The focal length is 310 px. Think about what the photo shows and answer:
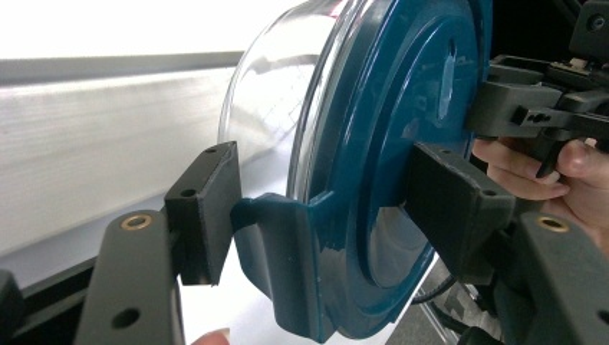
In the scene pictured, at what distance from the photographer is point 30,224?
9.53 inches

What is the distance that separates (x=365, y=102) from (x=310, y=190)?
28 millimetres

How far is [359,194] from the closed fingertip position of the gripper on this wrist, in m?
0.02

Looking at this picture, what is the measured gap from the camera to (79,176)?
278mm

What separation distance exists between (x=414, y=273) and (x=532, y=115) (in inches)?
3.66

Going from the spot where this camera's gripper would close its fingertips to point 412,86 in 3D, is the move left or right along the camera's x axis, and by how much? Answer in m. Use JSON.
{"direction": "right", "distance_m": 0.023}

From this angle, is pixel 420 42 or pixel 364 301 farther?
pixel 364 301

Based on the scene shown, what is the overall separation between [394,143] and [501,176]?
16.0 cm

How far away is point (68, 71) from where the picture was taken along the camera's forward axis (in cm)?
31.9

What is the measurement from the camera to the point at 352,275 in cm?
10.3

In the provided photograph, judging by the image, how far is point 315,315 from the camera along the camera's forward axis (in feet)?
0.29

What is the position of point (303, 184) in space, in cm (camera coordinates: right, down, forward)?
(0.0, 0.4, 8.6)

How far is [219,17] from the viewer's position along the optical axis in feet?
1.68

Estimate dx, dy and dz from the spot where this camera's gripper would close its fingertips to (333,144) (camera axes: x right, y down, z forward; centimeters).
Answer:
(-0.3, -1.4, -3.0)

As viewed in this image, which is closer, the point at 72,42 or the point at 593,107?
the point at 593,107

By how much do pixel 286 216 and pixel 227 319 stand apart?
0.27 meters

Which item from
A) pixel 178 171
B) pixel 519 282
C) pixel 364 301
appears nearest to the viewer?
pixel 519 282

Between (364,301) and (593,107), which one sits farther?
(593,107)

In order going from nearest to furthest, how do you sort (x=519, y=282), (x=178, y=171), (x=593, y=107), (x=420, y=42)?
1. (x=519, y=282)
2. (x=420, y=42)
3. (x=593, y=107)
4. (x=178, y=171)

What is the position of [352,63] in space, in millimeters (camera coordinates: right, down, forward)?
(13, -28, 81)

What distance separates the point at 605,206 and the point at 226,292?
31.2 centimetres

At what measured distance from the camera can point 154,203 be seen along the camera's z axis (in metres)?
0.31

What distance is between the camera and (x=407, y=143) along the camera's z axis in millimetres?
101

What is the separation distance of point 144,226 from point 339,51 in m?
0.07

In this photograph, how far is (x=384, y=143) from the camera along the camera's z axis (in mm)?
91

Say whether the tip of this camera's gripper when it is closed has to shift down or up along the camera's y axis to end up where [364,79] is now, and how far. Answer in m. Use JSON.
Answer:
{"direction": "up", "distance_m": 0.030}

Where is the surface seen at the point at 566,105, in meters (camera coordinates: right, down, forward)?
(0.122, -0.031, 0.143)
